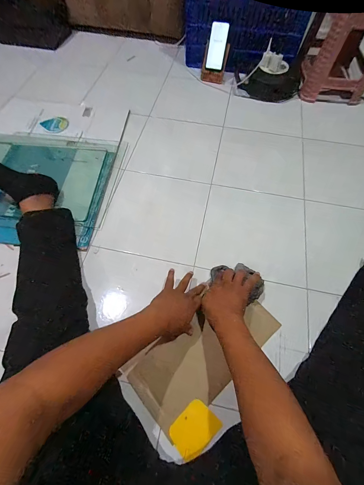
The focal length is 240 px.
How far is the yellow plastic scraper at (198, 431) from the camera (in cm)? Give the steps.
Opposite edges: (211, 410), (176, 450)
True size across the line of sight ≈ 10.6 cm
Size in the image = sqrt((211 - 176)^2 + (450 - 410)^2) = 53 px
Depth = focal length * true size / size in the image = 240 * 10.6 / 53 = 48.0 cm
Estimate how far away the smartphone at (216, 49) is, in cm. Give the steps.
Opposite edges: (221, 21), (212, 70)
True size across the line of sight ≈ 20.2 cm
Size in the image = sqrt((221 - 212)^2 + (70 - 21)^2) = 50 px
Depth = focal length * true size / size in the image = 240 * 20.2 / 50 = 97.0 cm
